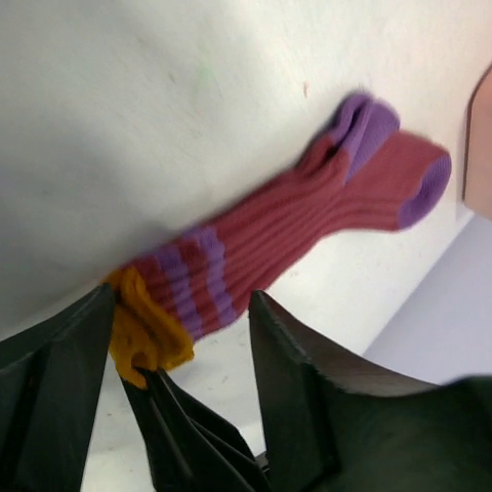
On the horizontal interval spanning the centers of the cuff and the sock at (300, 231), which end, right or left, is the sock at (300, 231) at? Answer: right
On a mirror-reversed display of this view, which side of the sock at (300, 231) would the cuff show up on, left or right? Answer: right
